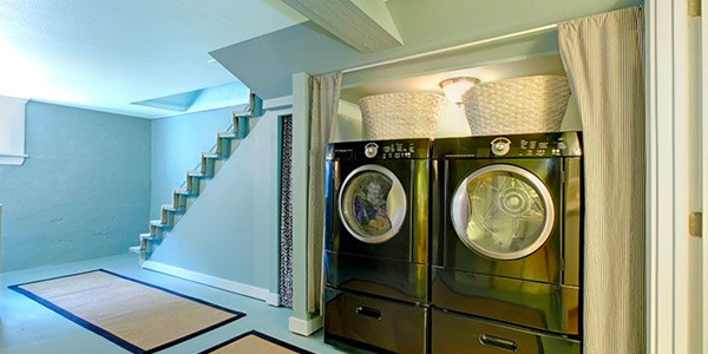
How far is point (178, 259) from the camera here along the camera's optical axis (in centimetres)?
421

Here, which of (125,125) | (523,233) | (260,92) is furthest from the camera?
(125,125)

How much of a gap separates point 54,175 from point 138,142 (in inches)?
47.1

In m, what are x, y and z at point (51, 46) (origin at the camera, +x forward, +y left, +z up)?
(2.73, 2.40, 1.04)

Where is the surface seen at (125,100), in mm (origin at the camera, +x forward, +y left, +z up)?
(4543, 3015, 1005)

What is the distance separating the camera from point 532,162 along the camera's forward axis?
1701 mm

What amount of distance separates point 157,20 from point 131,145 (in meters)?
3.91

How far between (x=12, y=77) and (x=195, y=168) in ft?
7.14

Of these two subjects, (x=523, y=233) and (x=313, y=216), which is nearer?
(x=523, y=233)

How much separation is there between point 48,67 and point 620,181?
179 inches

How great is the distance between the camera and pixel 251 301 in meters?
3.37

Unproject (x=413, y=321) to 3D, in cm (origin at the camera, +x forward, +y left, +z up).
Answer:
(202, -35, -85)

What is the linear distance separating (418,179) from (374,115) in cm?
56

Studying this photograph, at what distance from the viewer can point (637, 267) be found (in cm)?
154

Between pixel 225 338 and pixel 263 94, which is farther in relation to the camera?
pixel 263 94

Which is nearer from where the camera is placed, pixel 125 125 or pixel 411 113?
pixel 411 113

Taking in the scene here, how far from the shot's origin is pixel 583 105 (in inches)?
63.9

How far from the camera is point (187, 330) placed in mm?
2652

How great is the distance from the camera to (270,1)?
2.09 m

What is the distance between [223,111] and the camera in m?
4.94

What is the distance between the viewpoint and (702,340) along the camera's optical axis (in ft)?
4.36

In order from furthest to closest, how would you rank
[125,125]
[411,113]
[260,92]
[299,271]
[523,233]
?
[125,125], [260,92], [299,271], [411,113], [523,233]

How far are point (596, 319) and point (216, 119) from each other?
4869mm
